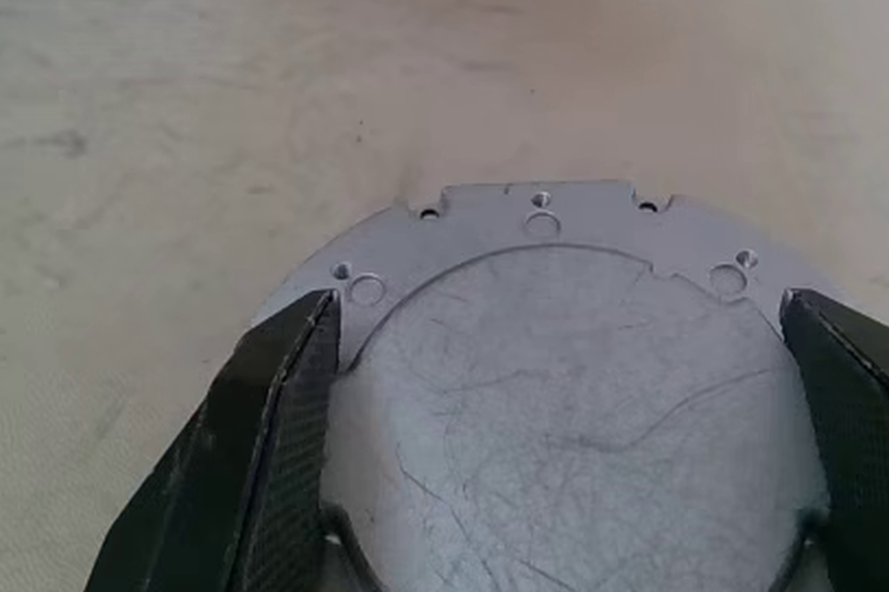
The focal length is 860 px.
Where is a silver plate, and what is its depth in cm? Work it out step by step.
Location: (573, 479)
Edges: (324, 477), (812, 438)
Size in the image = sqrt((812 - 324)^2 + (477 - 438)^2) = 490 px
Physical size ≈ 5.3 cm
Distance from the camera = focal length * physical size / size in the image = 860 * 5.3 / 490 = 9.3 cm
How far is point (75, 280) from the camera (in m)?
0.142
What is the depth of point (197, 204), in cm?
15.2
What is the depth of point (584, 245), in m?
0.112
